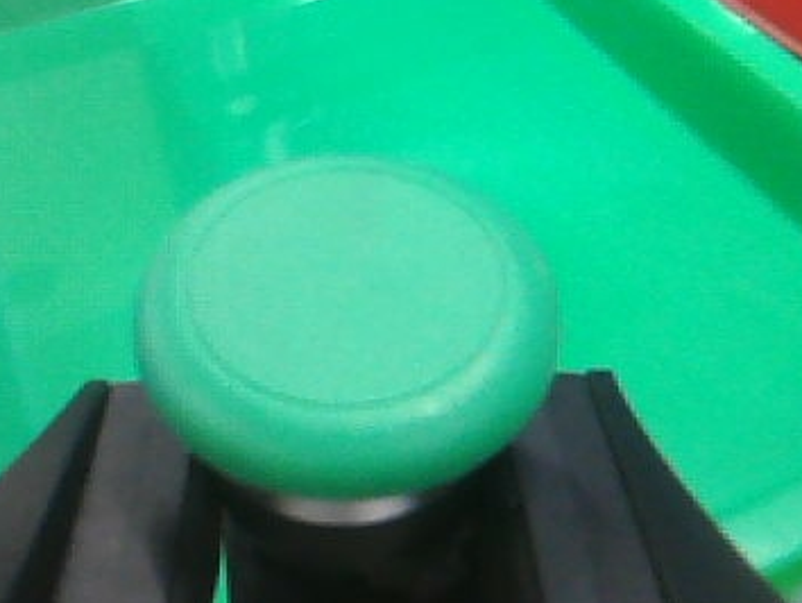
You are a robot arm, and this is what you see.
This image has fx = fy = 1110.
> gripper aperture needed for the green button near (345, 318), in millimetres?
34
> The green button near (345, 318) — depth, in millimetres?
90
